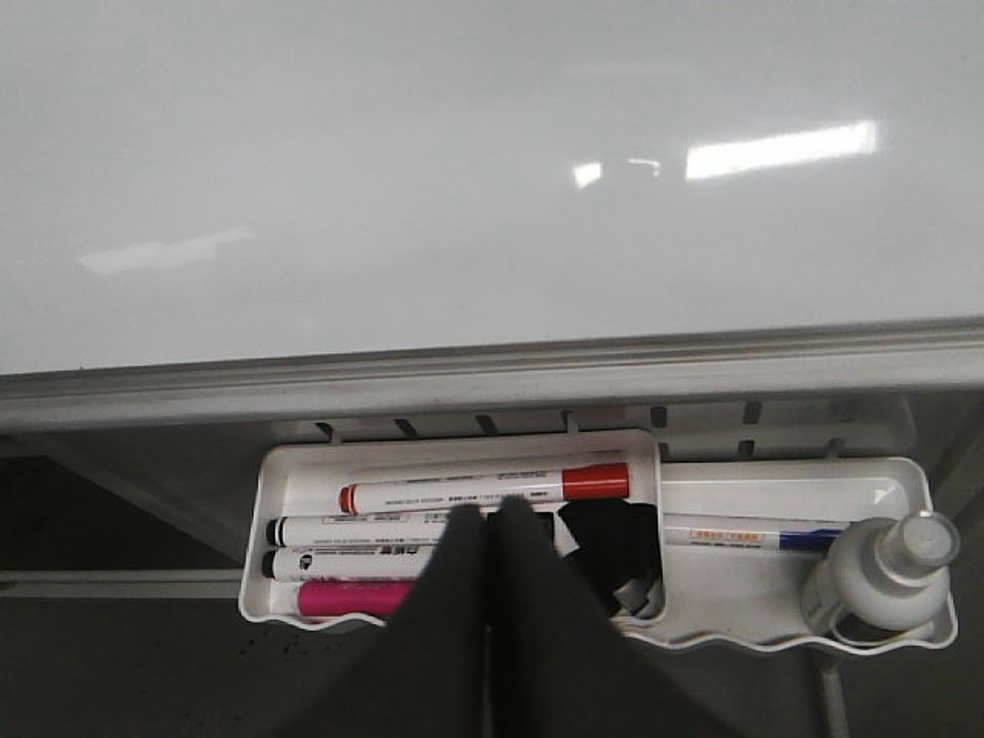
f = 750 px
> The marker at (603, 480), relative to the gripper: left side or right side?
Right
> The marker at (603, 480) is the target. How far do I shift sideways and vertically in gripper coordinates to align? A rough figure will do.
Right by 5 centimeters and down by 11 centimeters
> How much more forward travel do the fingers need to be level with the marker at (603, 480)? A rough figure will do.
21 centimeters
